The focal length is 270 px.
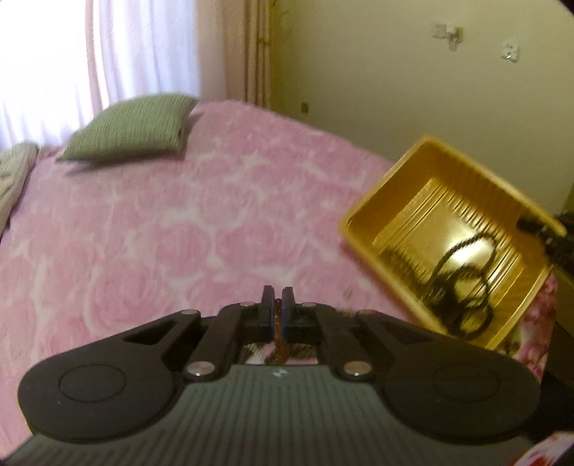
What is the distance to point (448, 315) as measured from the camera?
252mm

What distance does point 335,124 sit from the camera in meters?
1.798

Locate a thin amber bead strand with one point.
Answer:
(278, 333)

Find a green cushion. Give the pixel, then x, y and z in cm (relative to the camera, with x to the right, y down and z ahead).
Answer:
(133, 125), at (-42.1, -29.0, 64.7)

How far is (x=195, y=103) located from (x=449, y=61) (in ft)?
4.033

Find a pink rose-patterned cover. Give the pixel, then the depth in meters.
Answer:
(161, 222), 0.452 meters

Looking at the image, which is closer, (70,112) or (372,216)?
(372,216)

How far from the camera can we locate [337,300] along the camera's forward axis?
0.317 m

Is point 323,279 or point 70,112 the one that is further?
point 70,112

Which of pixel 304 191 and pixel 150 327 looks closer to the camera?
pixel 150 327

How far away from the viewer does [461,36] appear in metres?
0.817

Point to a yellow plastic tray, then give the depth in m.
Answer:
(405,186), 0.375 m

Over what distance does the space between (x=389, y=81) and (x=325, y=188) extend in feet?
3.997

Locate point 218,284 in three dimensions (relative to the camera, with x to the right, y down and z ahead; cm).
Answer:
(-8.1, 7.5, 34.0)

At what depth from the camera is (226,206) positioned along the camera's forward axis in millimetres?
491

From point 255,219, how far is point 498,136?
126.5cm

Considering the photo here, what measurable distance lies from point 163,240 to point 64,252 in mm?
209

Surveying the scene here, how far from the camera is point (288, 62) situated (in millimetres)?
1867

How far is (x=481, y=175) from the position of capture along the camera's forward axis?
28.5 centimetres

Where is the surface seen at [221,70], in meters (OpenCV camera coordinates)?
(-0.406, -1.094, 1.619)

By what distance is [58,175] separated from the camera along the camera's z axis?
0.652 metres
